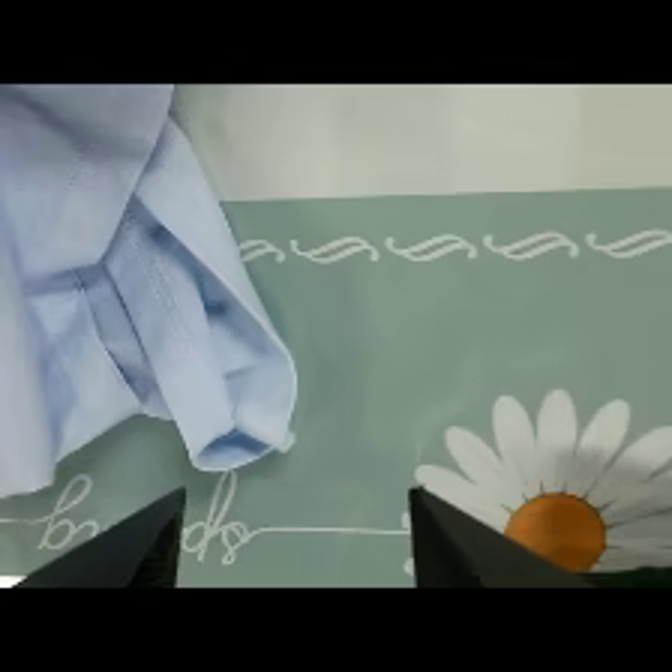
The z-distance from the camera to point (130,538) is 0.155 m.
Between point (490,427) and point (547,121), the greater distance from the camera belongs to point (490,427).
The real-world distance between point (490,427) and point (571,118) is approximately 0.119 m.
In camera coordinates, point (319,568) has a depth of 0.311 m.
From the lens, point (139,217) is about 0.271 m away.
